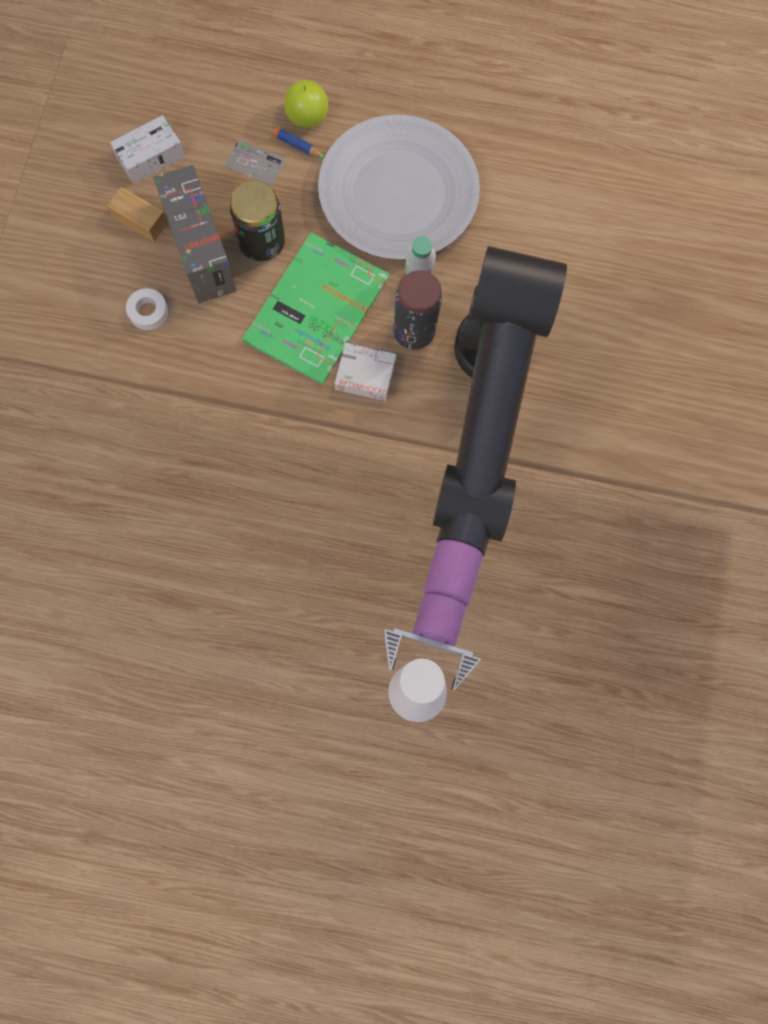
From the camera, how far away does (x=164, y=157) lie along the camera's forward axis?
1423 millimetres

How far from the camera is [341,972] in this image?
1826 millimetres

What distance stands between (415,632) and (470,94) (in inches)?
65.96

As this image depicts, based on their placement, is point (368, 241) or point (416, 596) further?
point (416, 596)

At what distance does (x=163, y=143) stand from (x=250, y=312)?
30.6 centimetres

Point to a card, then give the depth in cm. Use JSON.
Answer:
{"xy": [255, 162], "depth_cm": 145.3}

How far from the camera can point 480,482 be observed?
1.198m

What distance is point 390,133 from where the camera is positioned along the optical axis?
1457 millimetres

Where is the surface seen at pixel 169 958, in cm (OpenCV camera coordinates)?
(-44.0, 91.6, 182.3)

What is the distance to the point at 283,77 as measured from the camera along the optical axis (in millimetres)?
2291

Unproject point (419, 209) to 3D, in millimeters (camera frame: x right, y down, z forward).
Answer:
(57, -489, 1438)

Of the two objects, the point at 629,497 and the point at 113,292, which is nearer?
the point at 113,292

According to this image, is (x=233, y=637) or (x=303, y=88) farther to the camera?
(x=233, y=637)

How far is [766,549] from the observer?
2.047 meters

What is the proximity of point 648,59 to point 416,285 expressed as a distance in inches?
59.98

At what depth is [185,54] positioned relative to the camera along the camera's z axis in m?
2.299

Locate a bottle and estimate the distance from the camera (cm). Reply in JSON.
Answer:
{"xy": [420, 256], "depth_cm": 131.8}

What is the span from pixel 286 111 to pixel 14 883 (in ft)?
5.245

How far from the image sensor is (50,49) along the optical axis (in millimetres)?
2292
